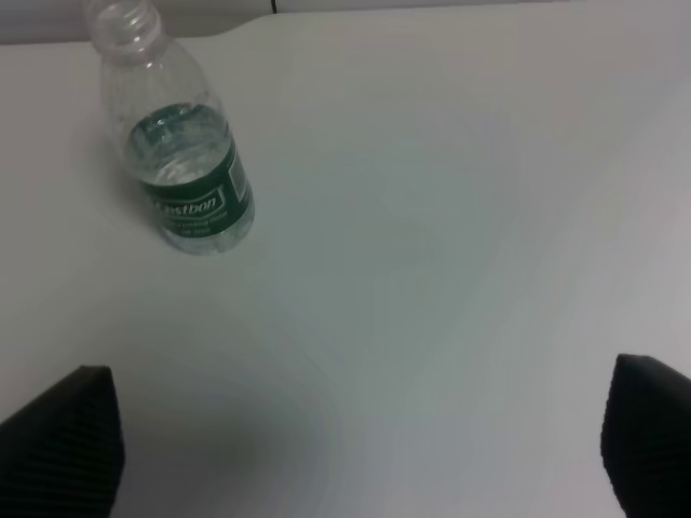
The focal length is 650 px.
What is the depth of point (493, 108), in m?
0.464
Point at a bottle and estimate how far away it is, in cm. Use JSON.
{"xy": [164, 113], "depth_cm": 32.5}
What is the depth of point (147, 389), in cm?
36.9
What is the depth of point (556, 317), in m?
0.374
